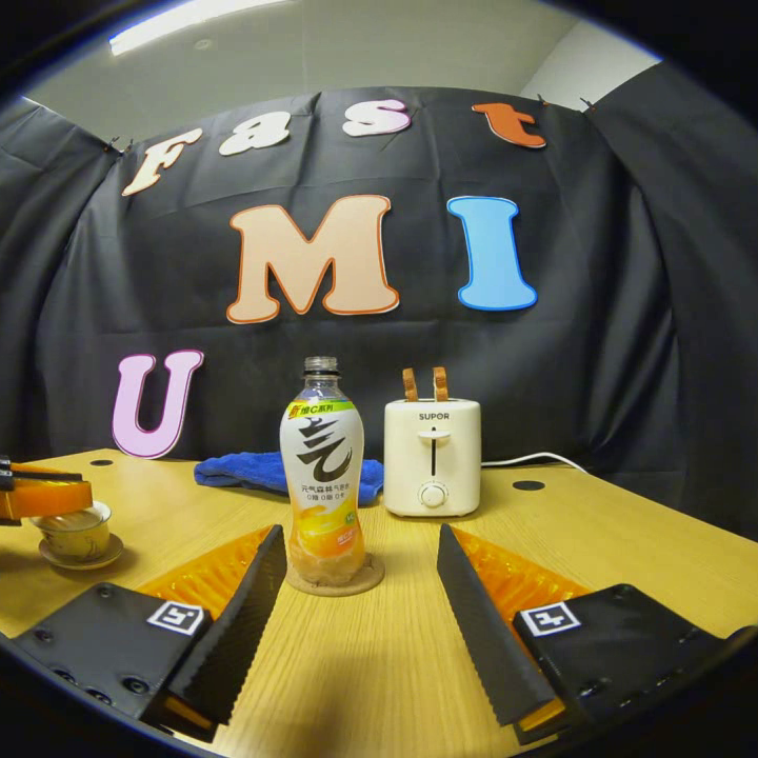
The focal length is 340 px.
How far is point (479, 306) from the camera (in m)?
0.733
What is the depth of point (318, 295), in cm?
74.7
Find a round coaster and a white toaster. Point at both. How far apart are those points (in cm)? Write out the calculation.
Round coaster: pixel (366, 577), depth ≈ 26.1 cm
White toaster: pixel (433, 430), depth ≈ 41.0 cm
Difference across the image ≈ 15.6 cm
Depth difference = 41.0 - 26.1 = 14.9 cm
Total distance = sqrt(difference across the image^2 + depth difference^2) = sqrt(15.6^2 + 14.9^2) = 21.6 cm
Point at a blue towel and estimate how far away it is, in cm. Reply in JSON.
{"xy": [240, 470], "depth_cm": 53.5}
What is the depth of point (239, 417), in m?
0.794
